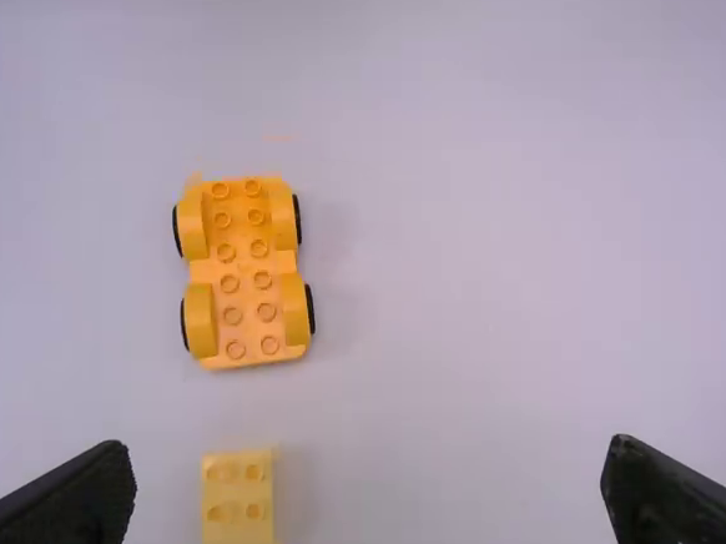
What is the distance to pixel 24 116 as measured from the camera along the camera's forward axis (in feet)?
0.880

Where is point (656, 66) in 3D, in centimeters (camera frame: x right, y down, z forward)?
(20.0, -14.0, 33.4)

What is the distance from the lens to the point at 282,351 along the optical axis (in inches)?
9.15

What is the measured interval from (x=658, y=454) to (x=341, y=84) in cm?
26.9

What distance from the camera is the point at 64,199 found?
0.852ft

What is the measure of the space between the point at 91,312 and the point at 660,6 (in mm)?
418

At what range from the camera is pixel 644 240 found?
0.298 metres

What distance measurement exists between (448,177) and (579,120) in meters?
0.100

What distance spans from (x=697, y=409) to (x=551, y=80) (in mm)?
219

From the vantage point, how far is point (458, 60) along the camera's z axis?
31.4cm

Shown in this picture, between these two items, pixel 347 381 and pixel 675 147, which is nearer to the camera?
pixel 347 381

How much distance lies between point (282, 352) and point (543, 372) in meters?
0.144

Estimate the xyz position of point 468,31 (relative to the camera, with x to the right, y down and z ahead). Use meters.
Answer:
(0.068, -0.156, 0.321)

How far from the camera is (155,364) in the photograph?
0.244m

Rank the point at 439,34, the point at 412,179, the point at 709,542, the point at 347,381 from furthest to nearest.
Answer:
the point at 439,34
the point at 412,179
the point at 347,381
the point at 709,542

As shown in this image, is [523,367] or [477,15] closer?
[523,367]

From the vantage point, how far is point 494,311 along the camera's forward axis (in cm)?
27.4

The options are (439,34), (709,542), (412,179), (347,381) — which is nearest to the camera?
(709,542)

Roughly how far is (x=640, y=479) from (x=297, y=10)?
314 millimetres

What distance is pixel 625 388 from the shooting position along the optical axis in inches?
10.71

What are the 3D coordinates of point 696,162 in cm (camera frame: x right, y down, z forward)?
(21.8, -7.1, 31.8)

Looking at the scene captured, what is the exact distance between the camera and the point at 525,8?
332mm

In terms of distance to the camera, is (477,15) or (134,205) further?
(477,15)
